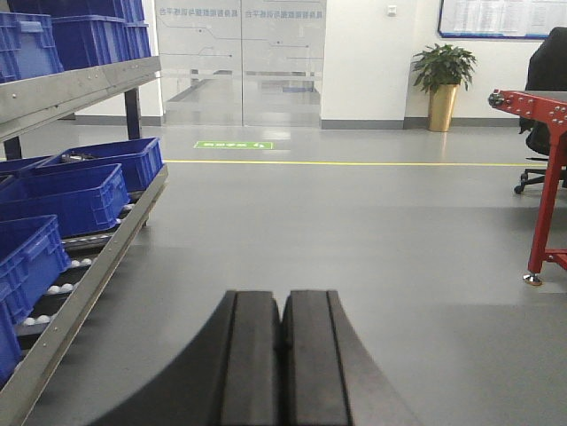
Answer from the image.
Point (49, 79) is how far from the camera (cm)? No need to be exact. Looks like 100cm.
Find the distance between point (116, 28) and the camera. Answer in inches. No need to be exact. I'd say 61in.
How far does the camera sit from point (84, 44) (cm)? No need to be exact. It's roughly 134cm from the lens.
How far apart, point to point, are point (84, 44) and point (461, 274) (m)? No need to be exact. ~1.74m
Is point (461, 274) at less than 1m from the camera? No
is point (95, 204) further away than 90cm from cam Yes
